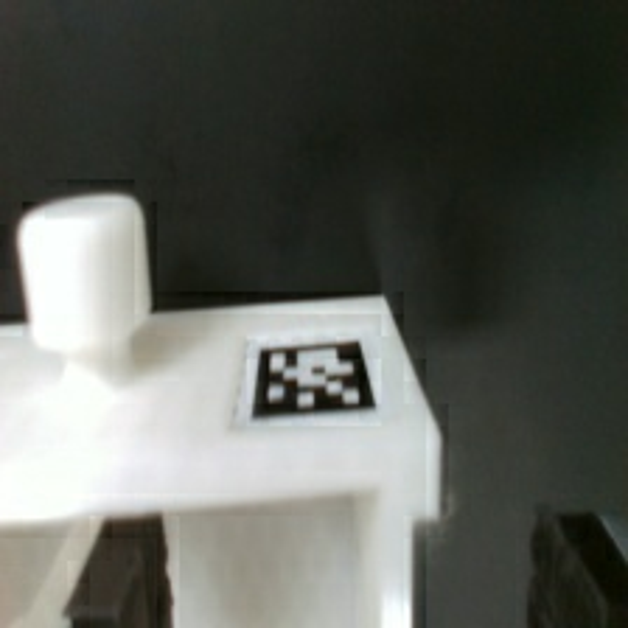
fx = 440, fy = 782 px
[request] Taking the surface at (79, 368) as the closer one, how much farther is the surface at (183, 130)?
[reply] 2.1 centimetres.
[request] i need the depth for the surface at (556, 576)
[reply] 7.7 centimetres.
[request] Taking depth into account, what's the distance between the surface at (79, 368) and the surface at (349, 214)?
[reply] 5.6 centimetres.
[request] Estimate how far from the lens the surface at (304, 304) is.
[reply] 10.3 centimetres.
